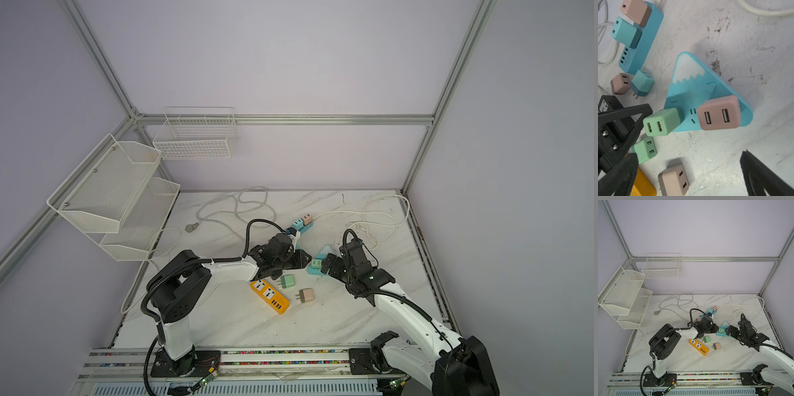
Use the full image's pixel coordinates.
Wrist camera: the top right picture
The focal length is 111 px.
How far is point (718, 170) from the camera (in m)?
0.181
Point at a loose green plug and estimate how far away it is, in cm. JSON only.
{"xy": [645, 150], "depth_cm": 22.7}
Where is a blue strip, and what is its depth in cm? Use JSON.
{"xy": [641, 47], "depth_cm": 26.2}
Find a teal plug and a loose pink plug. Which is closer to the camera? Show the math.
Teal plug: at (624, 32), depth ≈ 22.4 cm
Loose pink plug: at (674, 179), depth ≈ 19.0 cm
Comparison: 19.0 < 22.4
Answer: loose pink plug
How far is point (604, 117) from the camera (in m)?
0.137
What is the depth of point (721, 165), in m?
0.179
